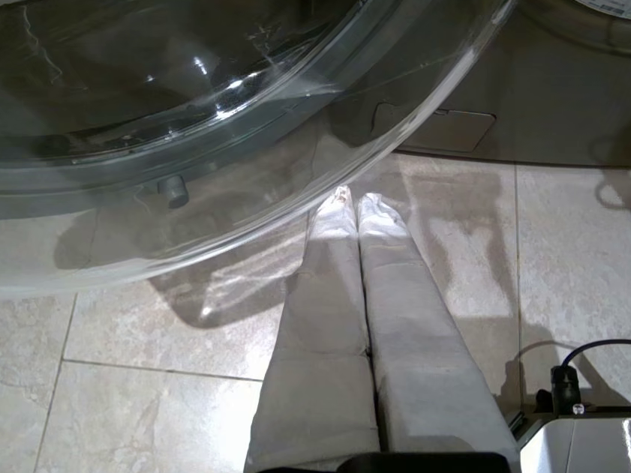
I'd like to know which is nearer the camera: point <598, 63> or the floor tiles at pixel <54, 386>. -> point <598, 63>
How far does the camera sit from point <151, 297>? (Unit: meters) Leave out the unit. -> 0.766
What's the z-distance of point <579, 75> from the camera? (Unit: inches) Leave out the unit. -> 24.0
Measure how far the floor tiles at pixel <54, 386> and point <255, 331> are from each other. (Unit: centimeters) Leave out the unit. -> 30.9
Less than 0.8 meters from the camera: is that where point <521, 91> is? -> yes
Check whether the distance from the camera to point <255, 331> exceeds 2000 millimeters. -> no
